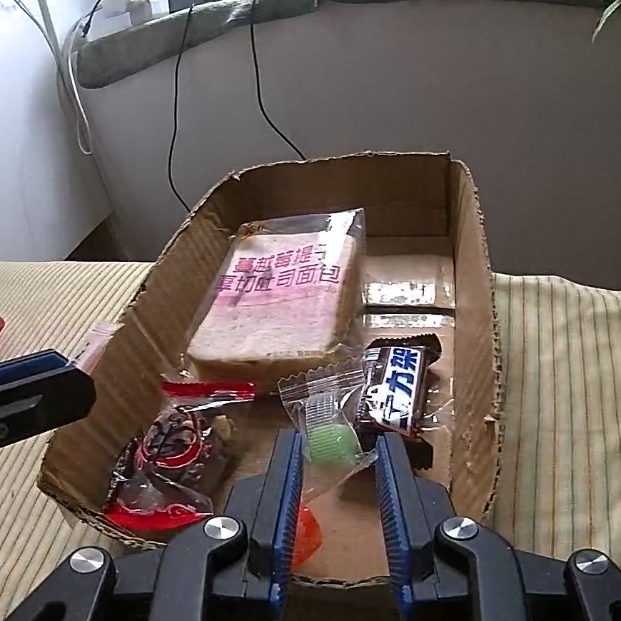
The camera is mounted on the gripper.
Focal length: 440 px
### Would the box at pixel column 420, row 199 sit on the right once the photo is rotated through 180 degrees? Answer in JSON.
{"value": "no"}

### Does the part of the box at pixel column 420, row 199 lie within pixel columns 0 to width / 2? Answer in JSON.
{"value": "no"}

